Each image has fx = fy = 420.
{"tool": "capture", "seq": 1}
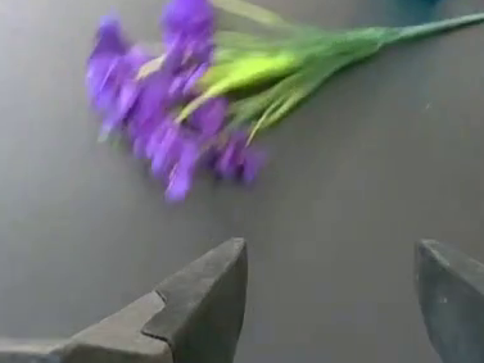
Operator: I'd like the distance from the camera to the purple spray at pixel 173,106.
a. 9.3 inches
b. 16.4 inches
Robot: a
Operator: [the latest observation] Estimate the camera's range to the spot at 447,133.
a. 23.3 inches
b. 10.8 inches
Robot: b
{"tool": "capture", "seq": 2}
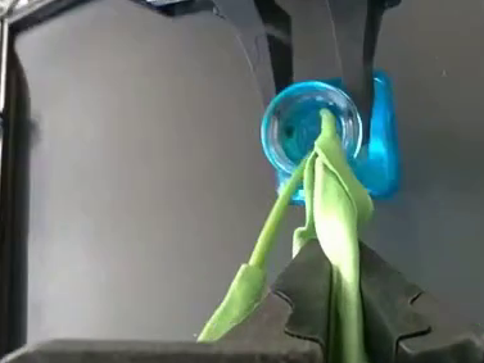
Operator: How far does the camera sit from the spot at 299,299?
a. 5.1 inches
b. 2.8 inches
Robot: b
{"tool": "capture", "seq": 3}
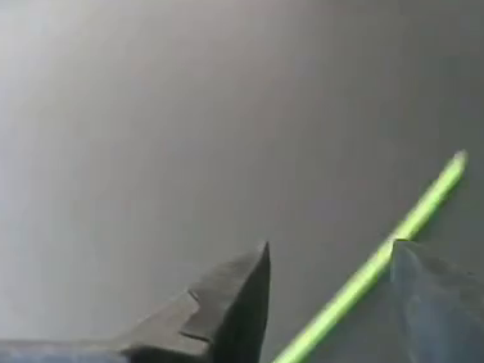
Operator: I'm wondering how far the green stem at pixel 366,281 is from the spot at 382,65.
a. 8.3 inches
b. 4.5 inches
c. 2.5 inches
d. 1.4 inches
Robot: b
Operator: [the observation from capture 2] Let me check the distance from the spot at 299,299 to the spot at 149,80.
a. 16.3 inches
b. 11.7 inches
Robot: a
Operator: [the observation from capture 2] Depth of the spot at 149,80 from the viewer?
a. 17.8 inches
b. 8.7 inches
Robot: a
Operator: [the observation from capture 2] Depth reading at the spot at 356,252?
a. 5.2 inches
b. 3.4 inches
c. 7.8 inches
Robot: b
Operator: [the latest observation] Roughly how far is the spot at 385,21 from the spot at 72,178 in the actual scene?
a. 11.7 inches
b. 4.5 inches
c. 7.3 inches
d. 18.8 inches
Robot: c
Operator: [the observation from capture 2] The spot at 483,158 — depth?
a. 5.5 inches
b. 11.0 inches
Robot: b
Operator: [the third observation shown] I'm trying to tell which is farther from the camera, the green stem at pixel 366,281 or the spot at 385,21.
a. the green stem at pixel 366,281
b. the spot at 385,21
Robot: b
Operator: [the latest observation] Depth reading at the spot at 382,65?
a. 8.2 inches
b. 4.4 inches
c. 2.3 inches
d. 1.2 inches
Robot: a
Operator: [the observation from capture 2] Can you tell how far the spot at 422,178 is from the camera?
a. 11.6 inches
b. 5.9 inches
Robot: a
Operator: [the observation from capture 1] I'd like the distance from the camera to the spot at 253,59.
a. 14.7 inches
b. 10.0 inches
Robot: b
